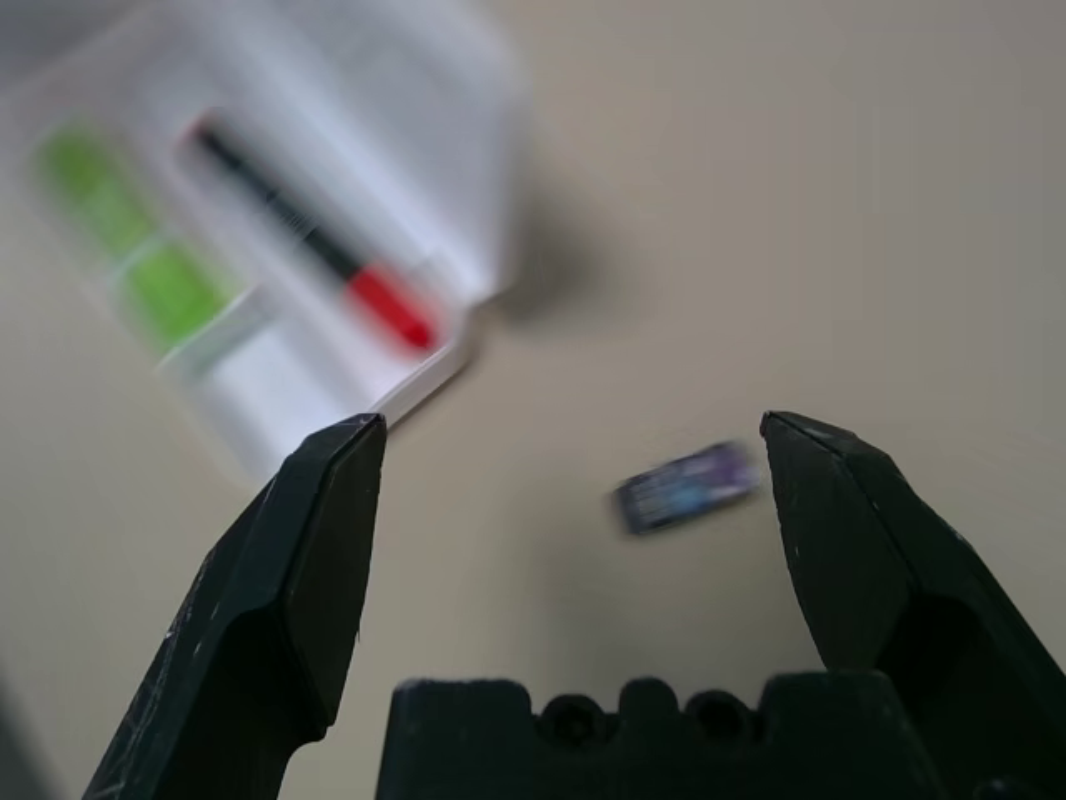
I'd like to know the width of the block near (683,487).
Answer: 1.8 centimeters.
